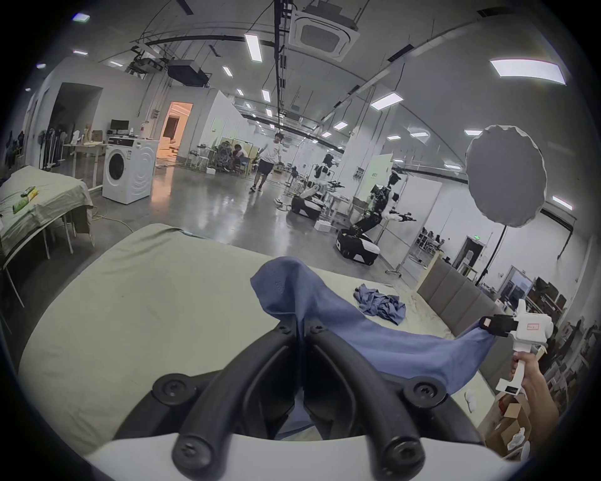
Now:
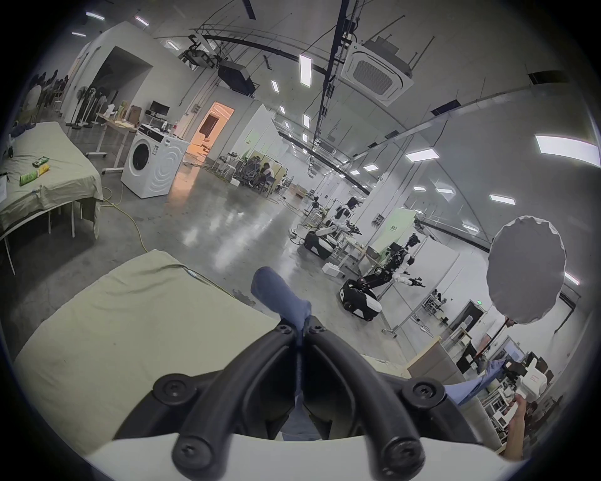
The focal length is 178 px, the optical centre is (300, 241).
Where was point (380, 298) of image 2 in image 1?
[377, 243]
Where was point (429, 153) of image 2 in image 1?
[392, 97]
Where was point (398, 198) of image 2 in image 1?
[373, 148]
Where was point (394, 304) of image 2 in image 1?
[391, 246]
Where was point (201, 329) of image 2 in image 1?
[204, 269]
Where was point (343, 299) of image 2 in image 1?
[340, 249]
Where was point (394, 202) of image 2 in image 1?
[371, 153]
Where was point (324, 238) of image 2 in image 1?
[309, 199]
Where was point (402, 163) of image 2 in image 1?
[369, 114]
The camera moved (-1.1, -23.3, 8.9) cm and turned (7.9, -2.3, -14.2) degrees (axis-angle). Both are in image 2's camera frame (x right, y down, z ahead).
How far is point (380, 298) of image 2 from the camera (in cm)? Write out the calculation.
Same point in image 1: (377, 243)
Lens distortion: too large to triangulate
Depth ≈ 339.2 cm
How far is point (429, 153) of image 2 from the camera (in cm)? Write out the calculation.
Same point in image 1: (392, 97)
Lens distortion: too large to triangulate
Depth ≈ 291.5 cm
